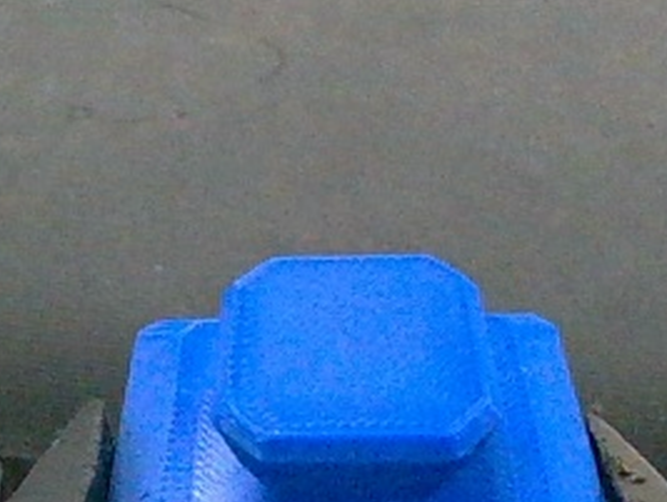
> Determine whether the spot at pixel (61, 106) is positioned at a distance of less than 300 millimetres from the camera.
no
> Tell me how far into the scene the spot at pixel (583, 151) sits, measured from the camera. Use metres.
0.443 metres
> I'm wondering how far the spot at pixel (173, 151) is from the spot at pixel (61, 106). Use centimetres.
6.7 centimetres
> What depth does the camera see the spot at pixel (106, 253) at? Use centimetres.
38.8 centimetres
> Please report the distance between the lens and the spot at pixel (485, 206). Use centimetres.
41.4 centimetres
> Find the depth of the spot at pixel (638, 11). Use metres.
0.536 metres
